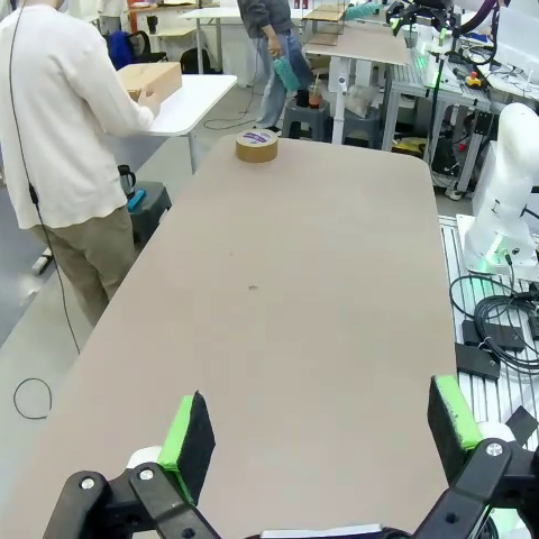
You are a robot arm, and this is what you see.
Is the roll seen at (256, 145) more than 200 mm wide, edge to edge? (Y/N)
N.
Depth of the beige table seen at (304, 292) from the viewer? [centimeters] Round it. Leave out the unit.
71
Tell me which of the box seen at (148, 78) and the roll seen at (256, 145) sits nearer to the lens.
roll
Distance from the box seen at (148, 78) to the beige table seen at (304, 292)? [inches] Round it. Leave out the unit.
42
